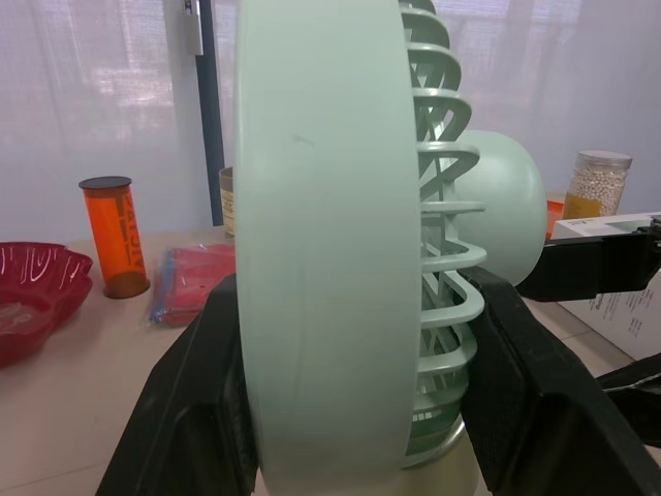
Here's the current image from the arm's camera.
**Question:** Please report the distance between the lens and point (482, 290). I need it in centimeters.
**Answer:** About 7.3 cm

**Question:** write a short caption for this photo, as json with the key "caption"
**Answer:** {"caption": "a pale green fan-like object held between black gripper fingers"}

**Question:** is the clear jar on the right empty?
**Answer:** no, it has stuff in it

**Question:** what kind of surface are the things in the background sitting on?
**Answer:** they're on a light beige, tiled-looking counter or tabletop.

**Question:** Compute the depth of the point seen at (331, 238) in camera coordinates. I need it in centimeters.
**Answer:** About 5.7 cm

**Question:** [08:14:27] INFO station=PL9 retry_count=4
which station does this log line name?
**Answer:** the log line names station PL9.

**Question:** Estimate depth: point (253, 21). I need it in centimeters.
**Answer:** About 6.2 cm

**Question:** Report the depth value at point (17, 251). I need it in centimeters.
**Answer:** About 45.7 cm

